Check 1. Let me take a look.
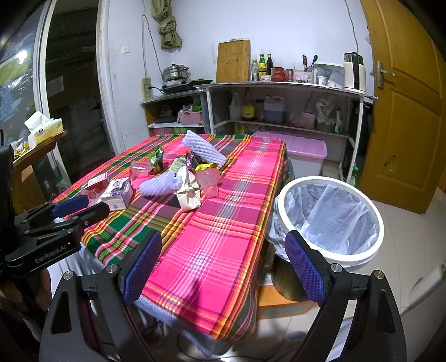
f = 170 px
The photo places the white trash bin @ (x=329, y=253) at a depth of 0.20 metres.
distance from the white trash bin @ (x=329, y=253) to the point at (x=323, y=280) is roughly 0.19 metres
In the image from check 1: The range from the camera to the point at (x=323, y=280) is 0.06 metres.
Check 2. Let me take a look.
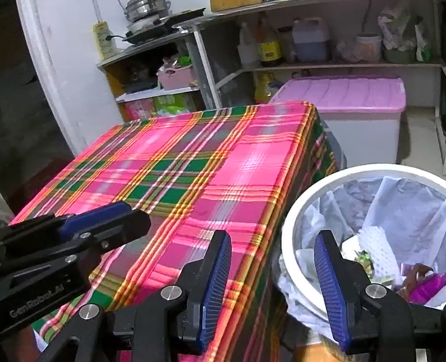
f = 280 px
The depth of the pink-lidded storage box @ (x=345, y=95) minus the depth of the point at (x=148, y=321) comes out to 0.88 metres.
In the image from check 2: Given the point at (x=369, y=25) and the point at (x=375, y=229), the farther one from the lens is the point at (x=369, y=25).
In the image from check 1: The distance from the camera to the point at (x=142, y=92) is 1.32 metres.
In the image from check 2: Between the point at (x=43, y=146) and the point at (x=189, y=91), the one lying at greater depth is the point at (x=43, y=146).
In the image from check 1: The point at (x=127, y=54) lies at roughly 1.02 metres from the camera.
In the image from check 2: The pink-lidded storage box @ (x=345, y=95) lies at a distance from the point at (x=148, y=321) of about 1.07 metres.
